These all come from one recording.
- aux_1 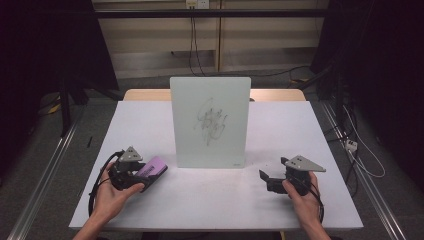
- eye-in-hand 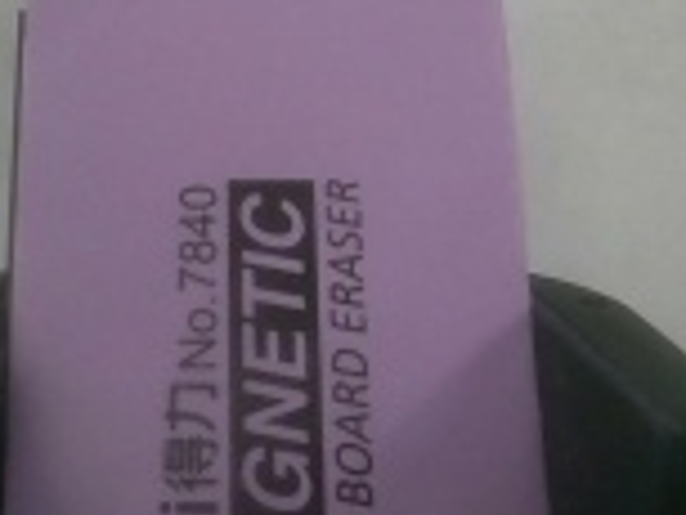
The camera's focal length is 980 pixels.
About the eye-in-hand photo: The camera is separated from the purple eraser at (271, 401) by 8cm.
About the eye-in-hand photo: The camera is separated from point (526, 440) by 8cm.
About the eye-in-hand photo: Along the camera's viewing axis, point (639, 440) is 7cm out.
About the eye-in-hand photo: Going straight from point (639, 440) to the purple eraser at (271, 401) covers 3cm.
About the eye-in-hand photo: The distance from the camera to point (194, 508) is 7cm.
